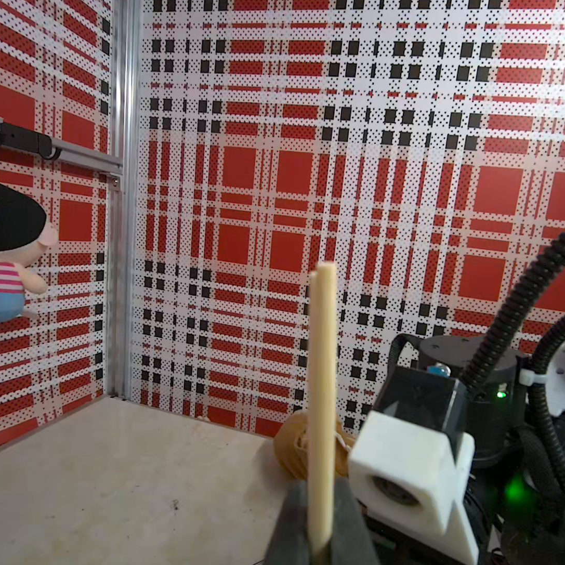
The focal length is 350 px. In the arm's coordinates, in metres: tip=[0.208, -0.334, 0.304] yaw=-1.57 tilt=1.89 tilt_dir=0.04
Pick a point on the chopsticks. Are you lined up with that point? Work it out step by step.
Chopsticks: pixel (322, 381)
Spot straight below the gripper: below the picture
Gap right in the picture: about -0.003 m
Gap up in the picture: about -0.021 m, ignoring height (the point only appears above the landing spot because of the viewpoint)
Picture right, in the arm's axes = (cos(yaw), sin(yaw)) = (cos(-1.57), sin(-1.57)) = (0.001, -1.000)
Picture up, in the arm's axes = (-sin(yaw), cos(yaw)) = (1.000, 0.001)
Move = gap right * picture right + gap up * picture up = -0.003 * (0.001, -1.000) + (-0.021) * (1.000, 0.001) = (-0.021, 0.003) m
New position = tip + move = (0.208, -0.334) + (-0.021, 0.003) = (0.187, -0.331) m
Length of the move = sqrt((-0.021)^2 + 0.003^2) = 0.021 m
Lined up (within 0.02 m)? 0.021 >= 0.02, so no
